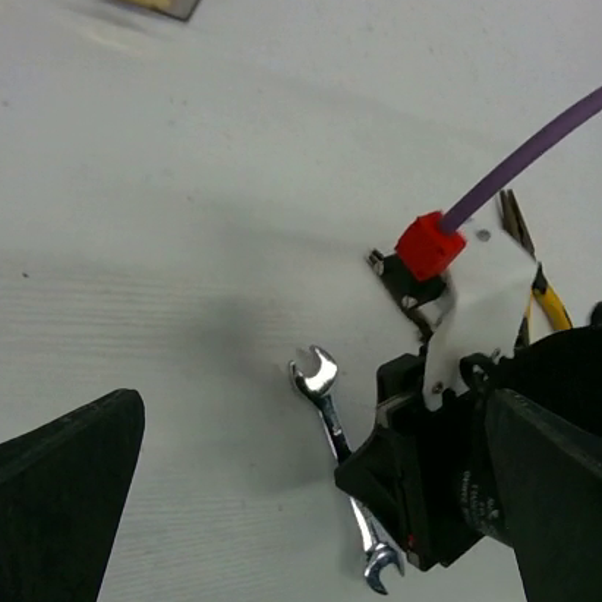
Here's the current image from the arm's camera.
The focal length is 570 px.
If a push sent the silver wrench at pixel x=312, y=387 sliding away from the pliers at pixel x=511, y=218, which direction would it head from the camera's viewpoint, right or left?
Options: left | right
left
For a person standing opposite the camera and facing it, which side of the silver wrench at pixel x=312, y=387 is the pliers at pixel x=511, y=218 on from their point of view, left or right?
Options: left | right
left
